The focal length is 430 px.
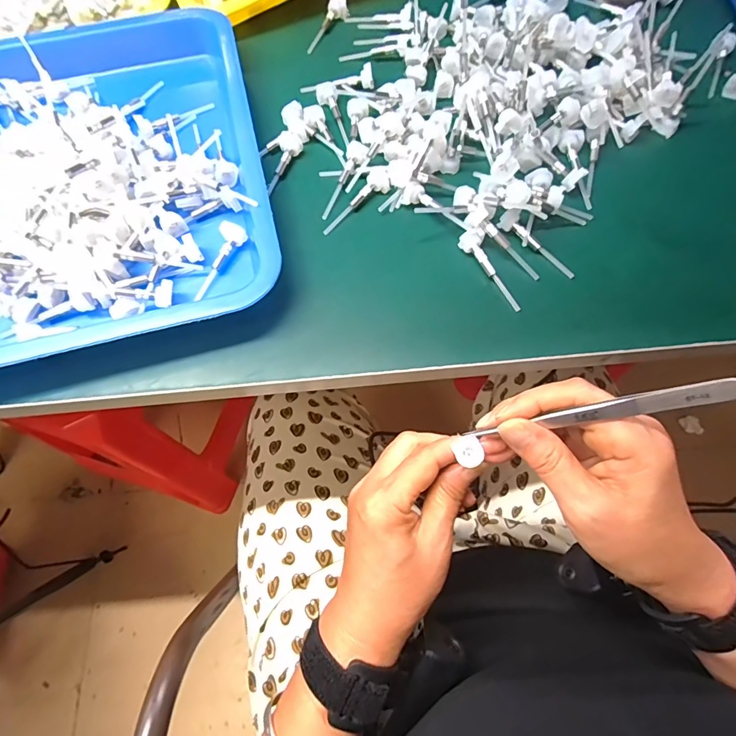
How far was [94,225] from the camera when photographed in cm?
30.0

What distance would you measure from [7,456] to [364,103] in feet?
3.95

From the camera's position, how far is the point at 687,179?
0.34 meters

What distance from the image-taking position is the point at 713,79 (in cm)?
37.6

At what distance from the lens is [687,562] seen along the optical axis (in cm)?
21.4

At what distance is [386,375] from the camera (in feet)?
0.93

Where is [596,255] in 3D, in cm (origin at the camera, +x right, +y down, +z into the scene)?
(16.7, -8.2, 31.7)

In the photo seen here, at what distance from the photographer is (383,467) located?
0.878 feet

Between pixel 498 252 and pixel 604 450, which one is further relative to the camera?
pixel 498 252

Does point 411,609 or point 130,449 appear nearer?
point 411,609

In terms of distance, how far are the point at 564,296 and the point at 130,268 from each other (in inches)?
12.22

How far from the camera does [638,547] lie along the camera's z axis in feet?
0.69

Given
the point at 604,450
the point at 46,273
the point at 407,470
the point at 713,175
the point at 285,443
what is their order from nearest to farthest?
the point at 604,450
the point at 407,470
the point at 46,273
the point at 713,175
the point at 285,443

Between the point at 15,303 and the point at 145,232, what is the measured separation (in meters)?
0.10

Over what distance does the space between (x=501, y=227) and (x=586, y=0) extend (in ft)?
1.00

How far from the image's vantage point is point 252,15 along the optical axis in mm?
435

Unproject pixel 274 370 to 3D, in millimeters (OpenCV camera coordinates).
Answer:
(-61, 1, 283)

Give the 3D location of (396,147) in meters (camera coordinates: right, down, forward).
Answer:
(0.023, -0.174, 0.343)

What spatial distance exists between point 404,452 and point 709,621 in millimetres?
181

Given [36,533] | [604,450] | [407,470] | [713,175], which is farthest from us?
[36,533]

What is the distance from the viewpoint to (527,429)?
0.756 ft

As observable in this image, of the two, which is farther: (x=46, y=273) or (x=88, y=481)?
(x=88, y=481)

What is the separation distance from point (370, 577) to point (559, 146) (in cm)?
35.1
